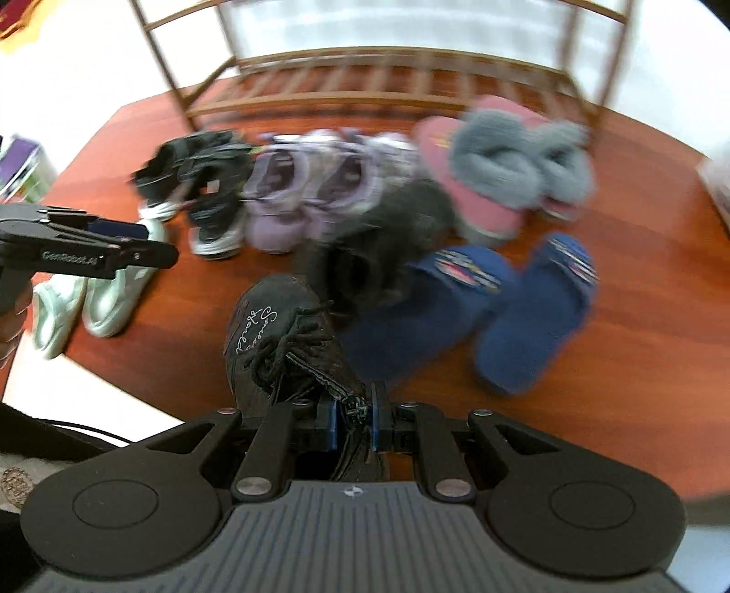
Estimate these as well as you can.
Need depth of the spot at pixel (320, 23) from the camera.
48.4 cm

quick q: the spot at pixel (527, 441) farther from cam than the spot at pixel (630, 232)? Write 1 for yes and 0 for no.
0

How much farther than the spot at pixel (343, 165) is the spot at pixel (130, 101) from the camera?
36.0 cm

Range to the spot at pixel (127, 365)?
33.7 cm

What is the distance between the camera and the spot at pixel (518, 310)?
29.4 cm

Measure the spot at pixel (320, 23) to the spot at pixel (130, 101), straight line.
62.5 cm

